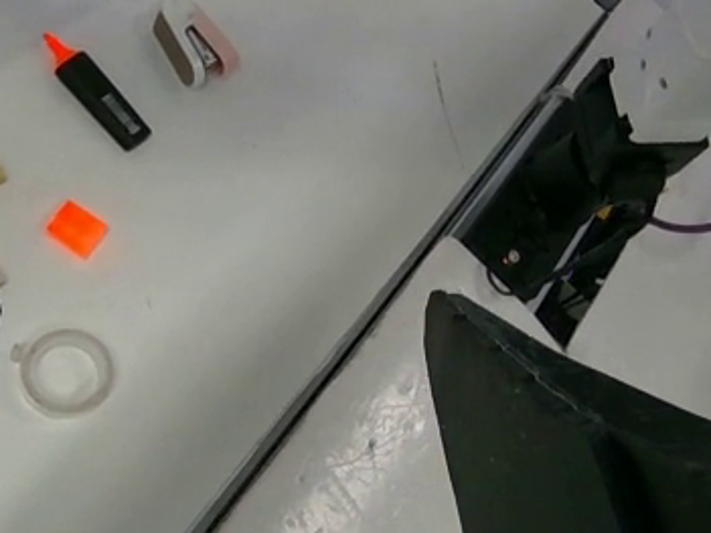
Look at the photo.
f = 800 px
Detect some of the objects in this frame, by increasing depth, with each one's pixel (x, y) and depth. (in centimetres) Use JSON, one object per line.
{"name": "white ring", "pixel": [29, 357], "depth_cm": 46.6}
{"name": "orange square block", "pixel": [73, 227], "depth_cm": 50.3}
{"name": "black orange highlighter", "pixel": [77, 71], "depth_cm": 53.3}

